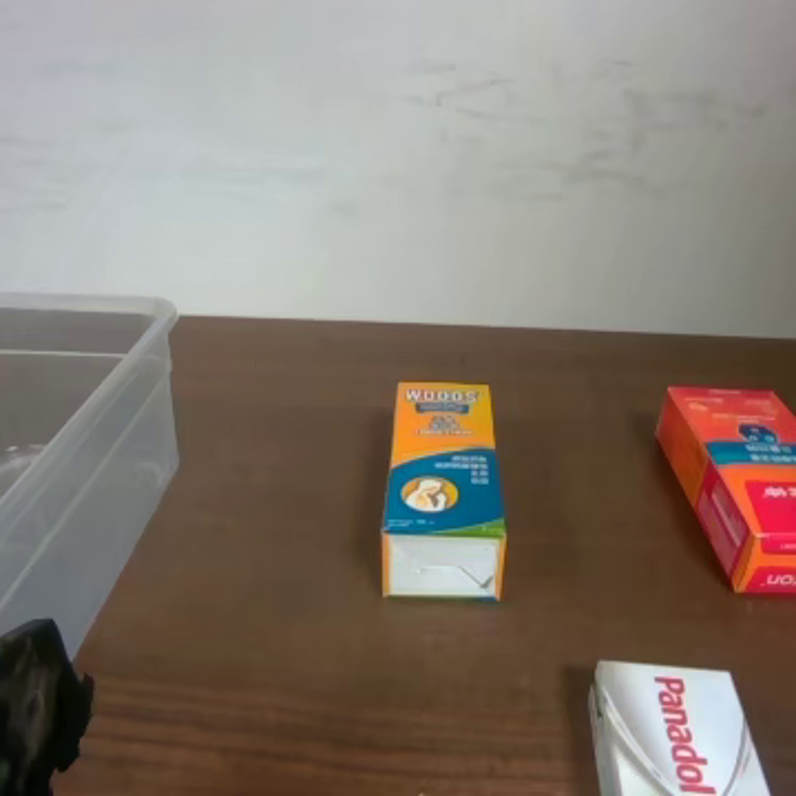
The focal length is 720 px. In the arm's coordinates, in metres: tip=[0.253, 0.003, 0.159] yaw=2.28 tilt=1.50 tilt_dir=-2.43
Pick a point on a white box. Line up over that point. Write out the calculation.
White box: at (677, 730)
Spot straight below the gripper: below the picture
Gap right in the picture ≈ 0.095 m
Gap up in the picture ≈ 0.097 m
Picture right, in the arm's axes = (cos(yaw), sin(yaw)) = (cos(2.28), sin(2.28)) = (-0.651, 0.759)
Picture up, in the arm's axes = (-sin(yaw), cos(yaw)) = (-0.759, -0.651)
Move = gap right * picture right + gap up * picture up = 0.095 * (-0.651, 0.759) + 0.097 * (-0.759, -0.651) = (-0.135, 0.009) m
New position = tip + move = (0.253, 0.003) + (-0.135, 0.009) = (0.118, 0.012) m
Length of the move = sqrt((-0.135)^2 + 0.009^2) = 0.135 m
Lined up before moving (within 0.02 m)? 0.135 >= 0.02, so no
